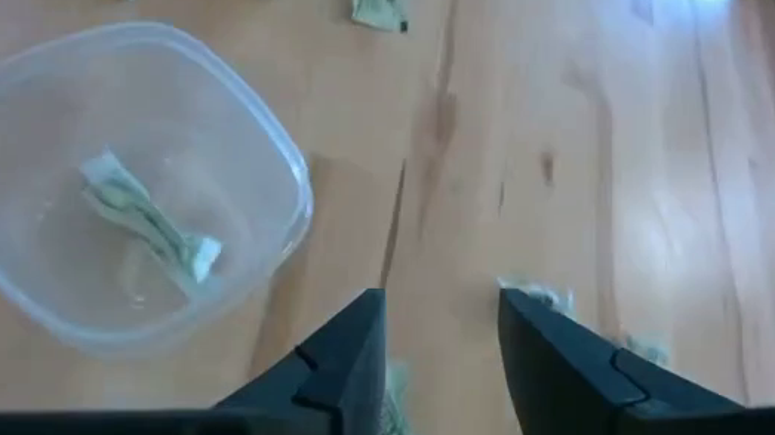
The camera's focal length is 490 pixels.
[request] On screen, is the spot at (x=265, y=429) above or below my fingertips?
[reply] below
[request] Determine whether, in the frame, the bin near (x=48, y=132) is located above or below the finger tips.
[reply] above
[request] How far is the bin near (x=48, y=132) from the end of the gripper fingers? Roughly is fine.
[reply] 16 cm
